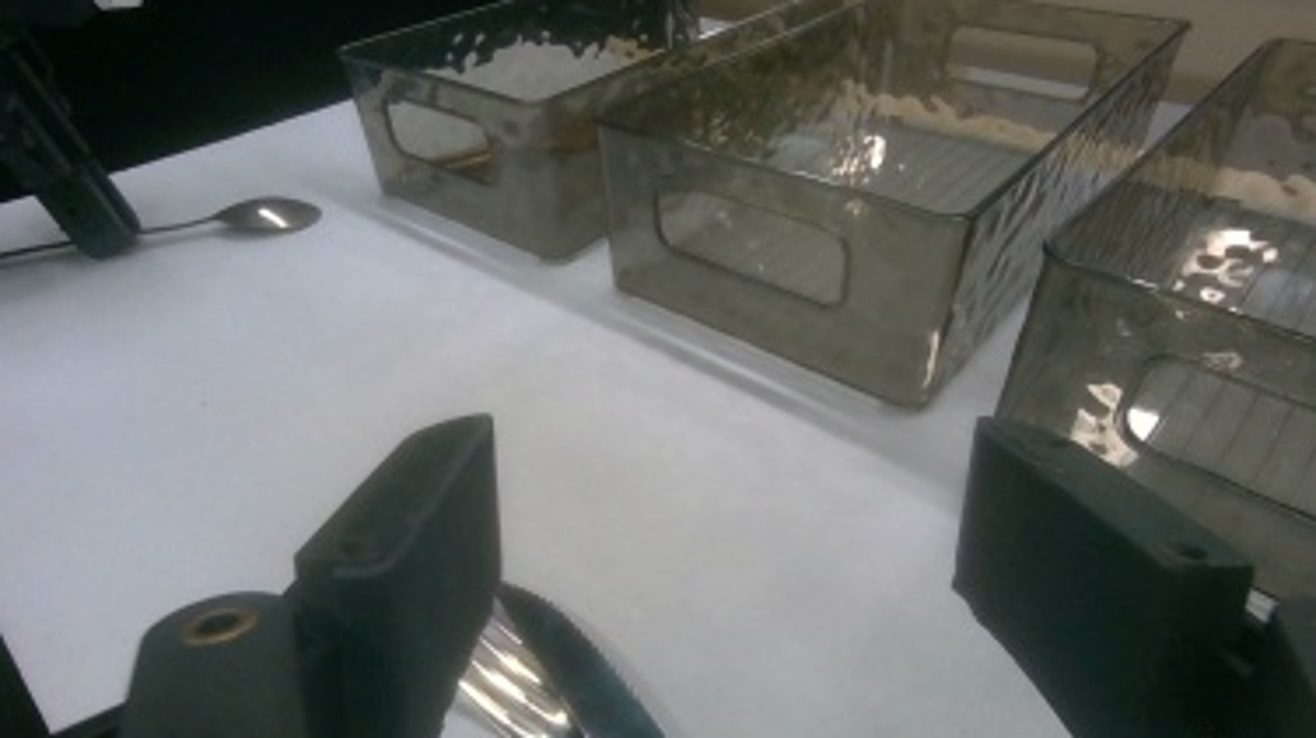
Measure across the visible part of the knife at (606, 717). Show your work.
True size ≈ 1.4 cm
Edge pixels: (584, 735), (634, 696)
Size in the image = sqrt((634 - 584)^2 + (735 - 696)^2) = 63 px
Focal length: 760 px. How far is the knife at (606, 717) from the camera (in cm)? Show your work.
Distance from the camera = focal length * true size / size in the image = 760 * 1.4 / 63 = 16.9 cm
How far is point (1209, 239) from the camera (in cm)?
35.3
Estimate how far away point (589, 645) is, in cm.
19.2
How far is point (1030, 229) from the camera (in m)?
0.28
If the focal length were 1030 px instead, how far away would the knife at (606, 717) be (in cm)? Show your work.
Distance from the camera = focal length * true size / size in the image = 1030 * 1.4 / 63 = 22.9 cm
